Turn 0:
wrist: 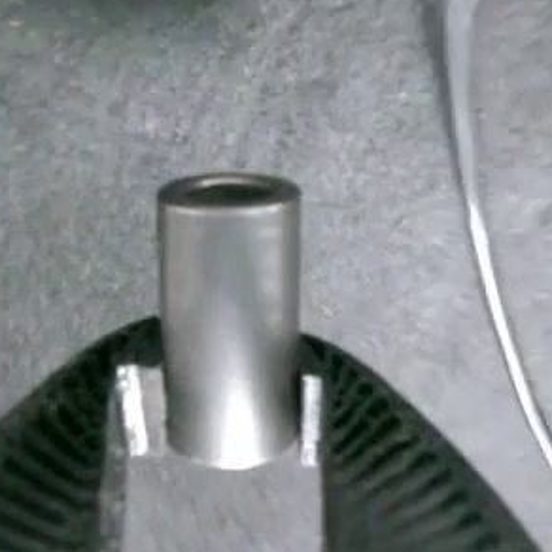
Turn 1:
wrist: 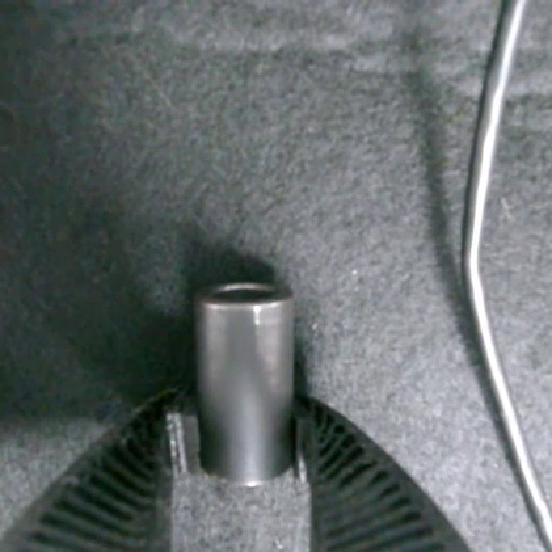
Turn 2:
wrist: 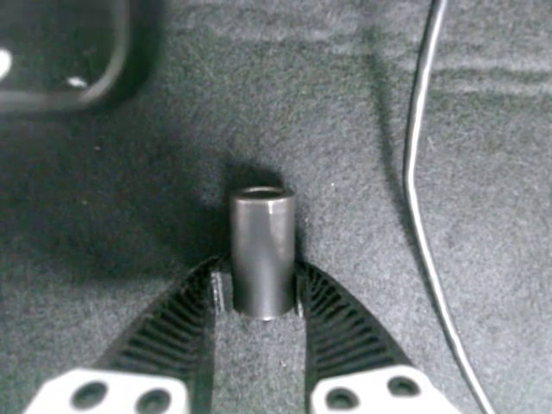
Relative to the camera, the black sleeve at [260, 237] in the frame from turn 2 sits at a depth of 4 inches.
